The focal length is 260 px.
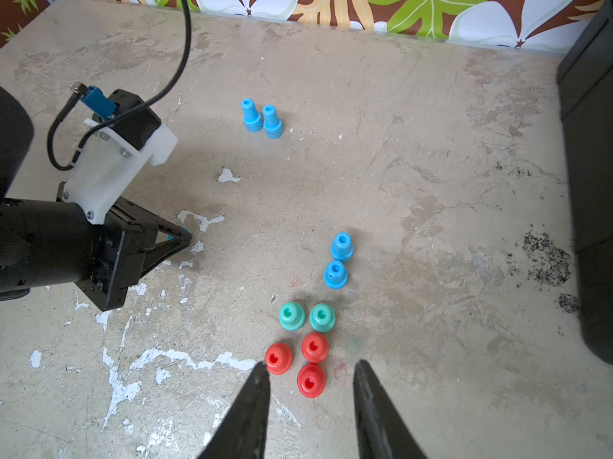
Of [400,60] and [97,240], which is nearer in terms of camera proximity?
[97,240]

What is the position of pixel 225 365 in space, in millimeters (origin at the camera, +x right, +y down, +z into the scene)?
(-80, 126, 259)

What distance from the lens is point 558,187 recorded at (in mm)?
309

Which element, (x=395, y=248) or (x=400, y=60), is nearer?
(x=395, y=248)

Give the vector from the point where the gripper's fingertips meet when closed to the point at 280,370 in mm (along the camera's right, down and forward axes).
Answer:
(-25, 68, 136)

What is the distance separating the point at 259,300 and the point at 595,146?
1.301ft

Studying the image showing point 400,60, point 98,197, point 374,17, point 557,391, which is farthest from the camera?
point 374,17

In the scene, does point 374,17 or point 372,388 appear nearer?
point 372,388

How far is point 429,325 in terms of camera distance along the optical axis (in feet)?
0.853

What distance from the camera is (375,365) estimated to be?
24.9cm

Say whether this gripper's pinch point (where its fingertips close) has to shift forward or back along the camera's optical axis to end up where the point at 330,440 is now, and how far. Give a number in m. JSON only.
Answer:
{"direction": "forward", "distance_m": 0.134}

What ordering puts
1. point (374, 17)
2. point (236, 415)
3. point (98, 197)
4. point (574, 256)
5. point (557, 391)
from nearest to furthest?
point (236, 415), point (98, 197), point (557, 391), point (574, 256), point (374, 17)

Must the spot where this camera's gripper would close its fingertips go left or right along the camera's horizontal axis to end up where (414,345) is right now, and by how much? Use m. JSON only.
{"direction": "right", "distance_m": 0.105}

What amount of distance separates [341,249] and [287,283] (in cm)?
7.1

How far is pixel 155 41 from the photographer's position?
483 mm

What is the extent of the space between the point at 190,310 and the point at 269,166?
0.191 meters

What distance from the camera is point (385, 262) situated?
0.288 m

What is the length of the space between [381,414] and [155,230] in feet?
0.668

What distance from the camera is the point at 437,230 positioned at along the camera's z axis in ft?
0.979

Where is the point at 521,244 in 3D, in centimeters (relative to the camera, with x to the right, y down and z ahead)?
(23.9, 1.6, 28.5)

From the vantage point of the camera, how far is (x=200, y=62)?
45.0 cm

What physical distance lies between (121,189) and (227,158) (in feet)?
0.584

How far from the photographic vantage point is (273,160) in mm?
355

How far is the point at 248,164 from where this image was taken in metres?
0.355

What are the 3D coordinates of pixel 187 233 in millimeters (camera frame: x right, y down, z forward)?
(-131, 4, 286)

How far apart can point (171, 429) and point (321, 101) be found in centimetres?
41.4

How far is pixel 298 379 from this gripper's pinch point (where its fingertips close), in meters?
0.148
